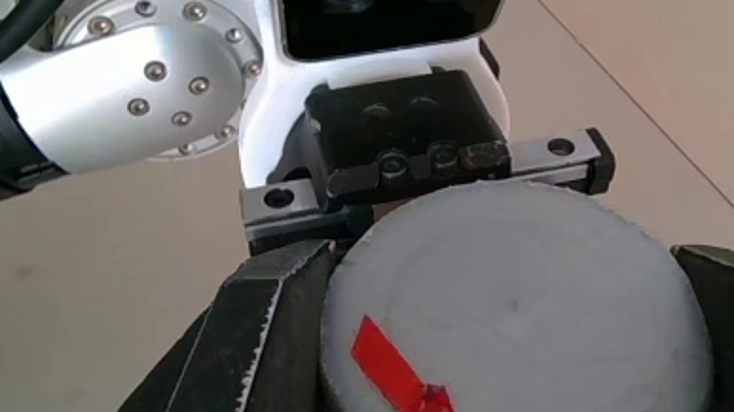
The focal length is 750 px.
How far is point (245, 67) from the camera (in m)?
0.207
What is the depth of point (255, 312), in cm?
7.6
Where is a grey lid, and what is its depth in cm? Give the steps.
Location: (526, 300)
Edge pixels: (323, 363), (710, 363)
Span in pixels = 710 - 323 = 387 px
True span ≈ 4.5 cm
Depth = focal length × true span / span in pixels = 750 × 4.5 / 387 = 8.7 cm
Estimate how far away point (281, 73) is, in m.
0.154
